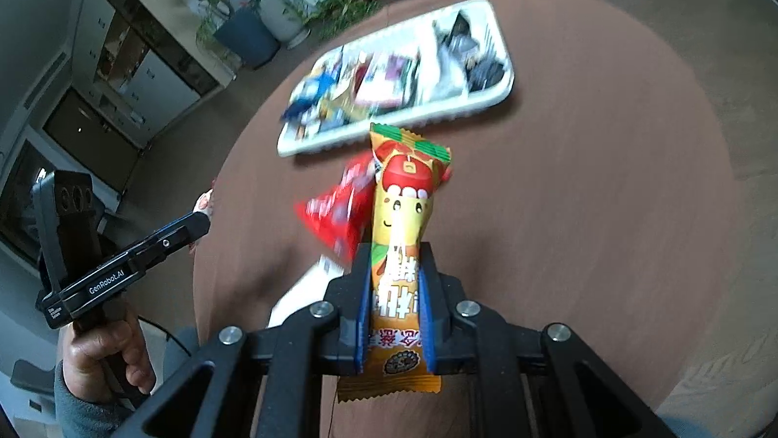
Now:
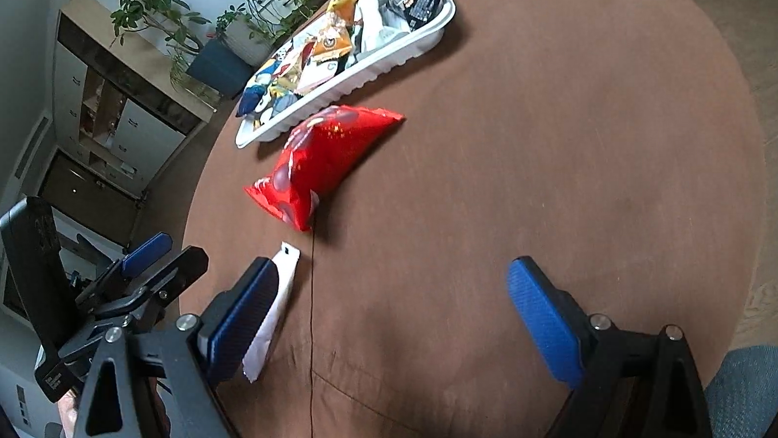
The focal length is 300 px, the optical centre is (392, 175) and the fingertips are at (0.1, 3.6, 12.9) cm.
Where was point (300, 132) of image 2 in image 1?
[359, 174]
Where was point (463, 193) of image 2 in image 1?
[489, 258]
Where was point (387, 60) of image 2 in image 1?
[440, 114]
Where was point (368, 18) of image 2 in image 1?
[426, 61]
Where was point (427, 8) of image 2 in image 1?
[487, 74]
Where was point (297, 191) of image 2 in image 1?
[353, 230]
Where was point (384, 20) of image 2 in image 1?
[441, 68]
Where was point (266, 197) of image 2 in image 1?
[319, 226]
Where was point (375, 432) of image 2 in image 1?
[389, 428]
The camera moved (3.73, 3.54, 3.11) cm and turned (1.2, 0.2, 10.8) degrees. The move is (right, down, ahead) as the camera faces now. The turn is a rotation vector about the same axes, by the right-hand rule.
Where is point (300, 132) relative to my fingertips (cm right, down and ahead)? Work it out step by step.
Same point in image 1: (359, 174)
Lens distortion: small
With the camera's turn undone = (359, 174) rotated by (-1.2, -0.2, -10.8) degrees = (359, 187)
Disparity in x = 359 − 300 = 59 px
Pixels from centre = 359 − 392 = -33 px
Depth = (focal length × move right − pixels from centre × move ahead) / disparity = (300 × 3.73 − (-33) × 3.11) / 59 = (1119 − (-102.63)) / 59 = 1221.63 / 59 = 20.7 cm
Right of the camera ≈ -6.6 cm
Down from the camera ≈ -3.1 cm
Offset = (right, down, depth) − fingertips = (-6.6, -3.1, 20.7) − (0.1, 3.6, 12.9) = (-6.7, -6.7, 7.8) cm
Between the fingers? no
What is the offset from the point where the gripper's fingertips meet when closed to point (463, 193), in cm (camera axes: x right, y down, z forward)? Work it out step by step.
Same point in image 1: (489, 258)
Lens distortion: small
With the camera's turn undone = (489, 258) rotated by (-1.2, -0.2, -10.8) degrees = (503, 245)
Disparity in y = 245 − 193 = 52 px
Pixels from centre = 245 − 175 = 70 px
Depth = (focal length × move down − pixels from centre × move ahead) / disparity = (300 × 3.54 − 70 × 3.11) / 52 = (1062 − 217.7) / 52 = 844.3 / 52 = 16.2 cm
Right of the camera = (x − centre x) × depth / focal length = (463 − 392) × 16.2 / 300 = 3.8 cm
Down from the camera = (y − centre y) × depth / focal length = (193 − 175) × 16.2 / 300 = 1.0 cm
Offset = (right, down, depth) − fingertips = (3.8, 1.0, 16.2) − (0.1, 3.6, 12.9) = (3.7, -2.6, 3.3) cm
Between the fingers? no
